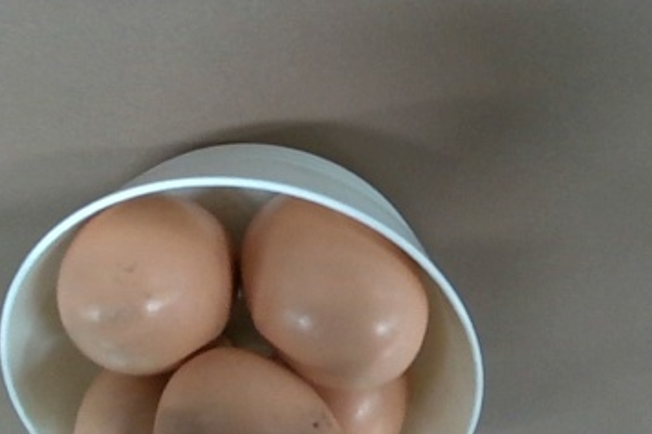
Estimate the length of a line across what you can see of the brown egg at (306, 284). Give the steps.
Physical span ≈ 4.8 cm
Edges: (245, 247), (417, 351)
Span in pixels = √((417 − 245)² + (351 − 247)²) = 201 px
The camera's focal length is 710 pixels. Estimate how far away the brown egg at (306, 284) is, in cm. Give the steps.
Distance from the camera = focal length × physical span / span in pixels = 710 × 4.8 / 201 = 17.0 cm
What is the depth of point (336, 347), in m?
0.160
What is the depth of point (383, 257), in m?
0.157
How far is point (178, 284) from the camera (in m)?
0.159
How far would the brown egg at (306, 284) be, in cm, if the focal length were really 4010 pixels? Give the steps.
Distance from the camera = focal length × physical span / span in pixels = 4010 × 4.8 / 201 = 95.8 cm
